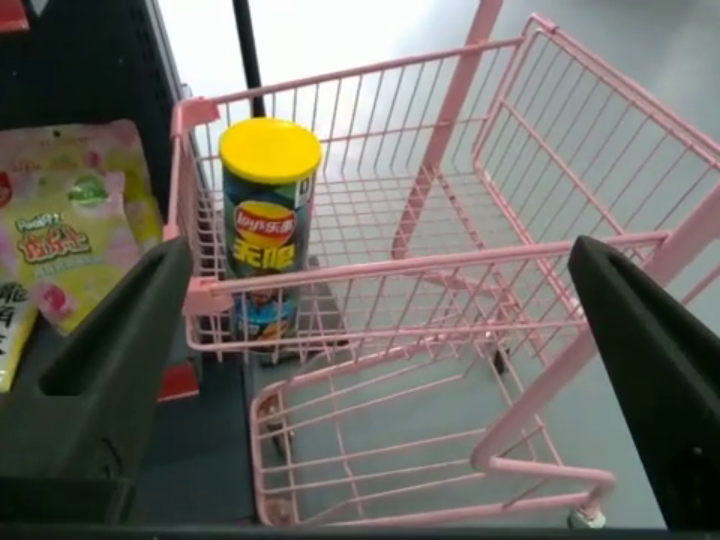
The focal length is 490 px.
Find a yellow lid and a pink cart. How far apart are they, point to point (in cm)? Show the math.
Yellow lid: at (270, 150), depth ≈ 32.3 cm
Pink cart: at (366, 443), depth ≈ 99.5 cm
Difference across the image ≈ 43.9 cm
Depth difference = 99.5 - 32.3 = 67.2 cm
Distance = √(difference across the image² + depth difference²) = √(43.9² + 67.2²) = 80.3 cm
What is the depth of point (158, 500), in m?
0.867
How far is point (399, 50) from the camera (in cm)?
243.6
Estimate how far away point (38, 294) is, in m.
0.548
